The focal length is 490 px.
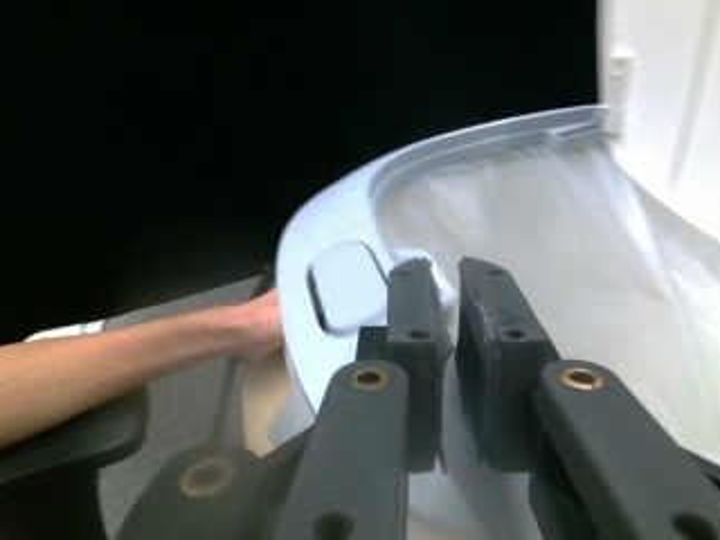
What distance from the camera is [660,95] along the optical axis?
0.193m

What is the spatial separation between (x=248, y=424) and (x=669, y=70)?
0.392m

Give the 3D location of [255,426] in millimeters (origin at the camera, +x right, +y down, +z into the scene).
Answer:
(-88, 134, 428)

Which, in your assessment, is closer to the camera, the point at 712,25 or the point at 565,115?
the point at 712,25

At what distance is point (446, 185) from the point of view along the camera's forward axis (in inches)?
9.13

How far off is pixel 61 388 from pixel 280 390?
0.171 metres

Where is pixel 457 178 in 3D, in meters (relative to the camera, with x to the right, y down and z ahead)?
(0.048, -0.044, 0.233)

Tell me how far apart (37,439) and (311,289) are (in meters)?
0.380

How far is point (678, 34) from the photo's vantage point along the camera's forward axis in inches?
6.94

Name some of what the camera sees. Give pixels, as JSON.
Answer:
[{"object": "translucent liner", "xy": [601, 304]}]

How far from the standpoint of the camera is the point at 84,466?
1.326 feet

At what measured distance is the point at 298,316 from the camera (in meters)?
0.148

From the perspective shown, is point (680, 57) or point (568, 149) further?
point (568, 149)

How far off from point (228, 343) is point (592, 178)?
13.03 inches

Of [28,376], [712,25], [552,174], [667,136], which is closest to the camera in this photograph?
[712,25]

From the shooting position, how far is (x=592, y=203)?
0.237 m

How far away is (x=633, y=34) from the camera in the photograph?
0.195 m

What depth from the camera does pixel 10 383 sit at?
401 millimetres
